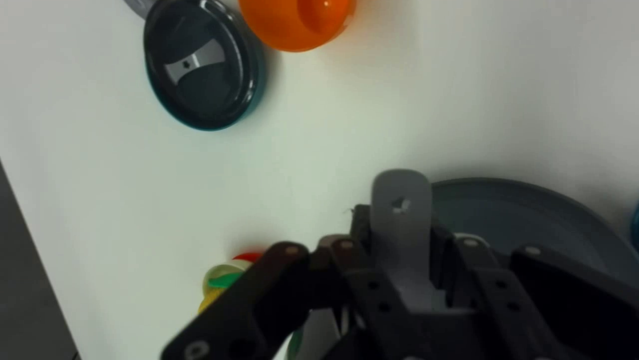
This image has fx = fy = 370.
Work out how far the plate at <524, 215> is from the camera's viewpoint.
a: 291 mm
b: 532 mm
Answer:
a
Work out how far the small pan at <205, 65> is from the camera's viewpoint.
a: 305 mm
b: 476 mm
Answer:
a
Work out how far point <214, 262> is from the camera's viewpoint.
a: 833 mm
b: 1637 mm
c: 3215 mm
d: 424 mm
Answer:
d
